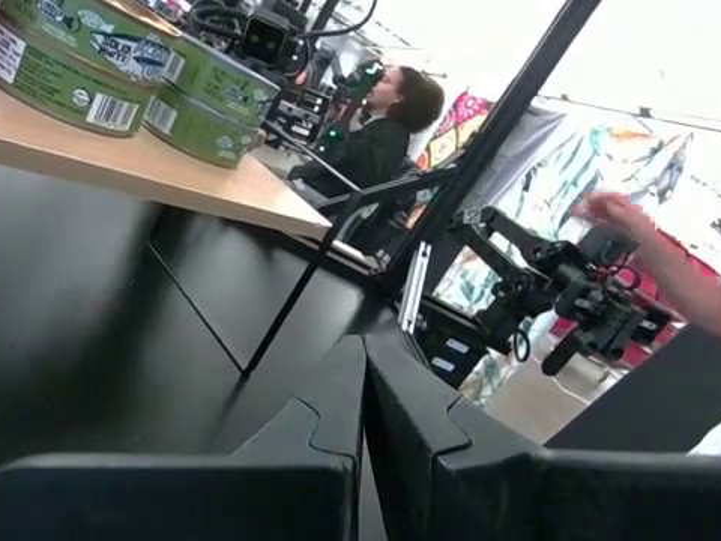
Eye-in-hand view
Prompt: How far from the camera would you say point 558,125 is? Give it in centimeters.
Response: 337.7

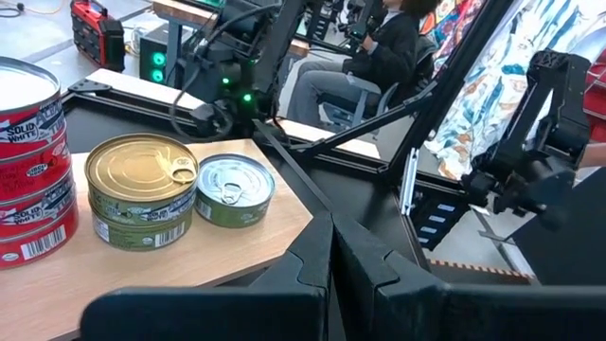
Prompt: How far from the camera would you say point 485,114 is? Give it in centimeters.
Response: 276.3

